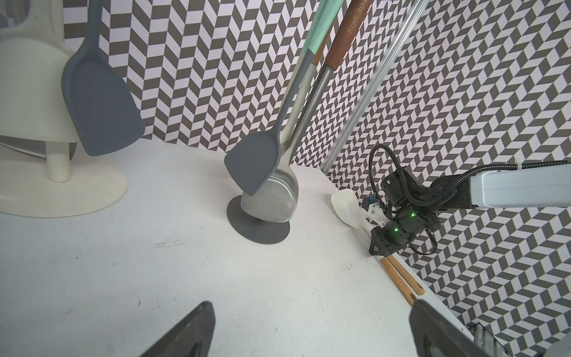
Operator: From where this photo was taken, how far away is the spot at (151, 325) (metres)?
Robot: Roughly 0.219 metres.
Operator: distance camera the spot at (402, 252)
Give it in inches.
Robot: Roughly 27.4 inches.
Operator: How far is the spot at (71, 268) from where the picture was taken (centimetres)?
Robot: Roughly 22.3 centimetres.
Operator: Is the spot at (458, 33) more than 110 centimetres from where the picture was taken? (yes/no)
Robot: No.
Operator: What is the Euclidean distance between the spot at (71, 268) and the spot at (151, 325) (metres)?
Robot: Roughly 0.109 metres.
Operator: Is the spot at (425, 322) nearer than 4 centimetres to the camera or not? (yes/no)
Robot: No.
